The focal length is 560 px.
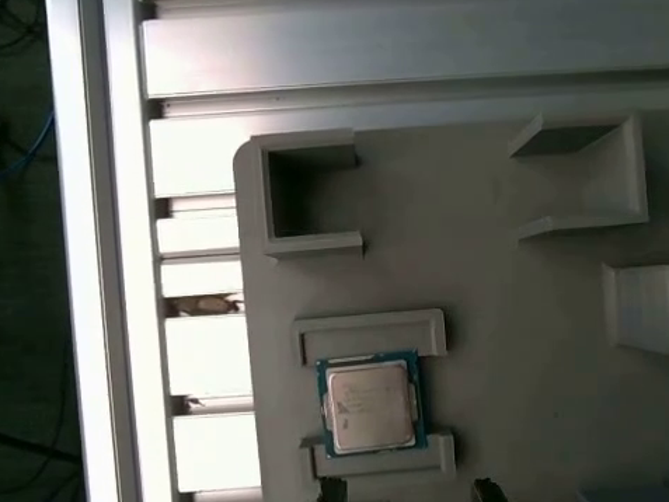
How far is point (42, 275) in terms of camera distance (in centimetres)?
110.2

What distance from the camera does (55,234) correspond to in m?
1.103

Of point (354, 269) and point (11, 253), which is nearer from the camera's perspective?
point (354, 269)

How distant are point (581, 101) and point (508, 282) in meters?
0.081

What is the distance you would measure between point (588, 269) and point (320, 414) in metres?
0.120

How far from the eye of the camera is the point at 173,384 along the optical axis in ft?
0.745

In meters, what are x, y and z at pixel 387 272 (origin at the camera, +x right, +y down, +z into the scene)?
(0.021, 0.009, 0.216)

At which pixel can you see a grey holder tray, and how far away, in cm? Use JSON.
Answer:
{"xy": [529, 327], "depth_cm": 21.2}

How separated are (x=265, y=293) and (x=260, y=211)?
1.88 inches

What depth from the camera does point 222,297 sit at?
228mm

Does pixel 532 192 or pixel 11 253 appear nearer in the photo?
pixel 532 192

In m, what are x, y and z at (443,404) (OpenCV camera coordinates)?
(0.043, 0.061, 0.213)

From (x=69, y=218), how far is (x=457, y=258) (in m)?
0.156

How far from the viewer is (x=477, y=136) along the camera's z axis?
217 mm

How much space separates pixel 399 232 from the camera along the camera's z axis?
21.6 cm

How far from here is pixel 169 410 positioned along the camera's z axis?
0.745ft

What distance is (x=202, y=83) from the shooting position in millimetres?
231

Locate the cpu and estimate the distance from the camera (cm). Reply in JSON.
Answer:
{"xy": [369, 404], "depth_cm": 20.1}
